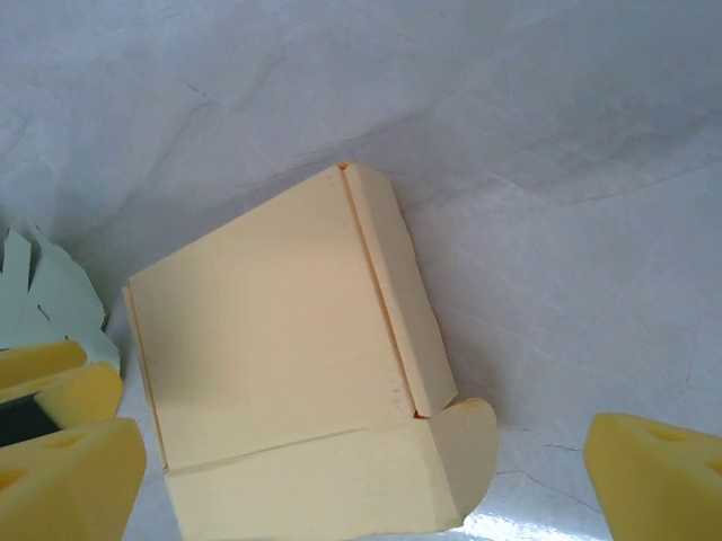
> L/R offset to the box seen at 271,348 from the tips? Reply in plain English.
For the fingers to line up with the box seen at 271,348, the hand should shift 3.8 centimeters left.
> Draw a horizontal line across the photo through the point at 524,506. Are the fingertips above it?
Yes.
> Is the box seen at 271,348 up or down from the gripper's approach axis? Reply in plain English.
For pointing at the box seen at 271,348, the required vertical shift in the gripper frame is down.
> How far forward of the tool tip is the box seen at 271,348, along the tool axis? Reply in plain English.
Moving straight along its axis, the tool tip reaches the level of the box seen at 271,348 after 8.7 centimeters.
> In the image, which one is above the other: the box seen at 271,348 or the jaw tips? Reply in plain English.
In the image, the box seen at 271,348 is above the jaw tips.
